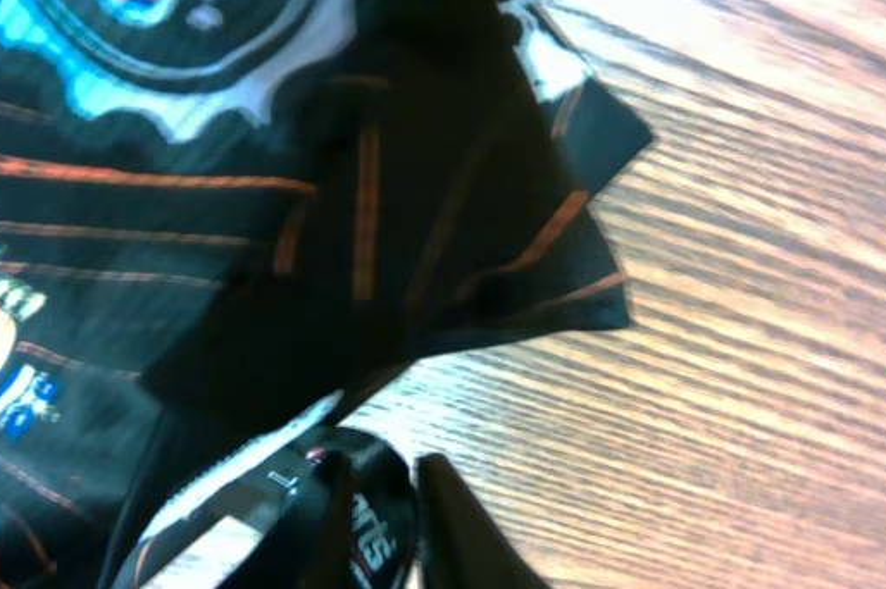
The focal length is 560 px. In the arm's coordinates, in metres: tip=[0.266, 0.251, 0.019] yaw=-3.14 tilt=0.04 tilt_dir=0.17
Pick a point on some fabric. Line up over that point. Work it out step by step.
Fabric: at (212, 183)
Where the gripper would land: (387, 386)
Gap right in the picture ≈ -0.032 m
Gap up in the picture ≈ 0.044 m
Picture right, in the arm's axes = (cos(yaw), sin(yaw)) = (cos(-3.14), sin(-3.14)) = (-1.000, -0.002)
Picture up, in the arm's axes = (-sin(yaw), cos(yaw)) = (0.002, -1.000)
Move = gap right × picture right + gap up × picture up = -0.032 × (-1.000, -0.002) + 0.044 × (0.002, -1.000) = (0.032, -0.044) m
Goal = tip + move = (0.266, 0.251) + (0.032, -0.044) = (0.298, 0.207) m
Distance to move = √(0.032² + (-0.044)²) = 0.054 m
Lined up before the move (within 0.02 m)? 0.054 ≥ 0.02, so no
